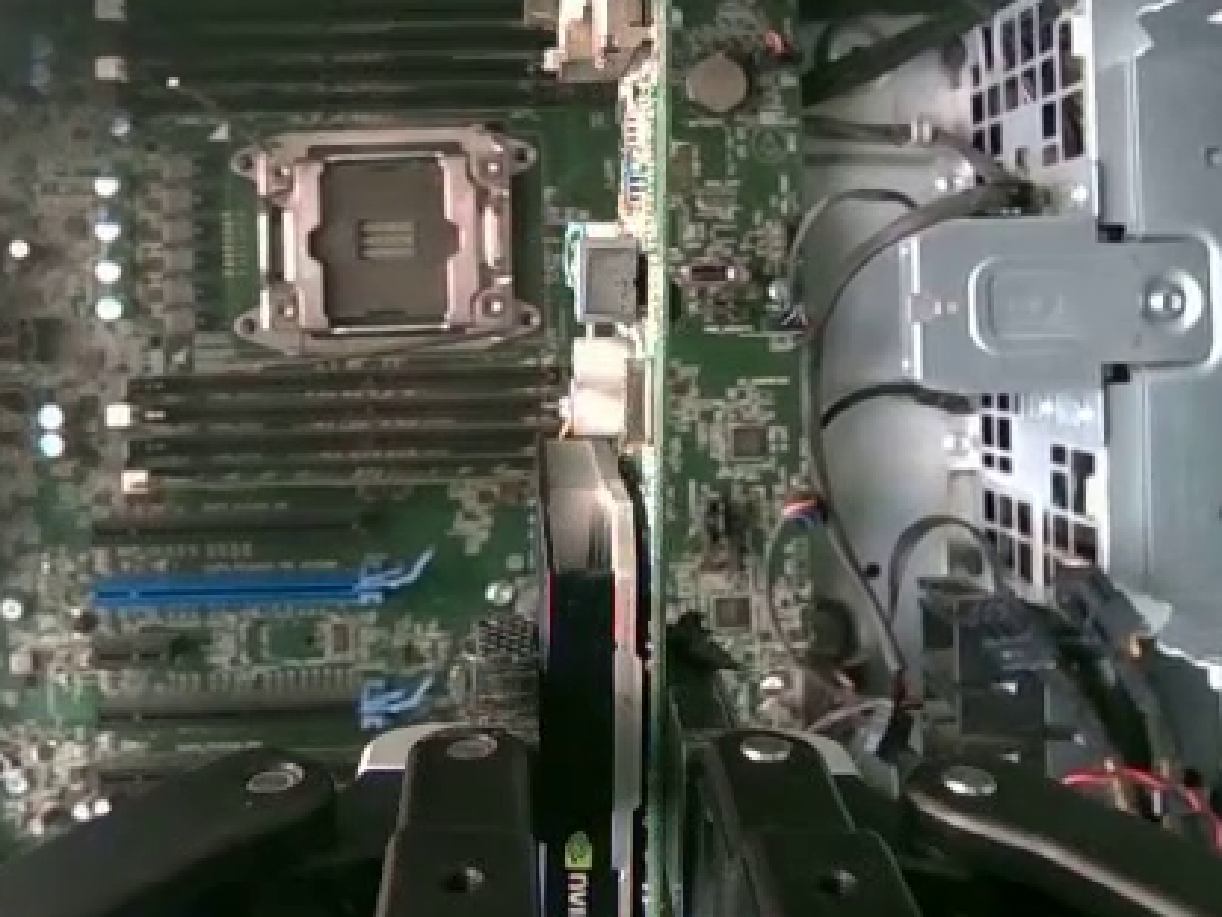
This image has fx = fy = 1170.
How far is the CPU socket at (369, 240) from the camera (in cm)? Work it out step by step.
Actual size ≈ 8.4 cm
Edge pixels: (263, 243), (511, 238)
Apparent size = √((511 − 263)² + (243 − 238)²) = 248 px
Depth = focal length × actual size ÷ apparent size = 1170 × 8.4 ÷ 248 = 39.6 cm
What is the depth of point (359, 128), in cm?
39.6
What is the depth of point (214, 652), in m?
0.394
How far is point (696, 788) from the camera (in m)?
0.106
